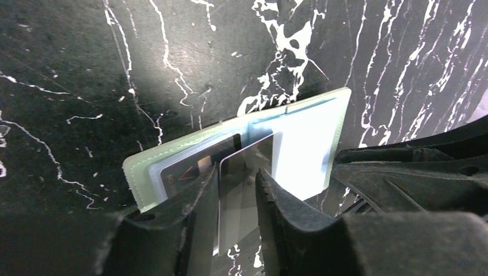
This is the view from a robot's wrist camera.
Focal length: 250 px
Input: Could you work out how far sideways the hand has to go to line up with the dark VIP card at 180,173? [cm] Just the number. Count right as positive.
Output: -3
